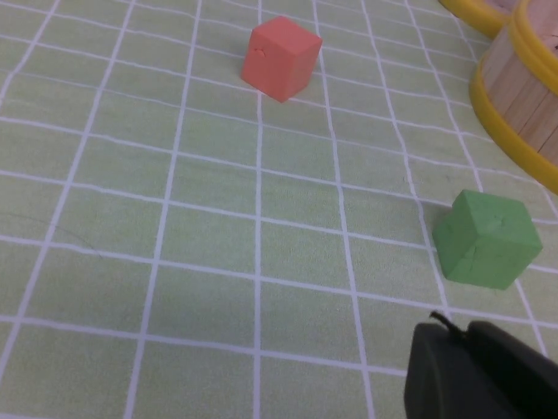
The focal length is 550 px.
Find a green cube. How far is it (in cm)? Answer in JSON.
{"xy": [487, 239], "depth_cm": 26.5}
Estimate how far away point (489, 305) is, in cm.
28.1
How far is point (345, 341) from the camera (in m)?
0.245
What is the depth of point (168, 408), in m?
0.206
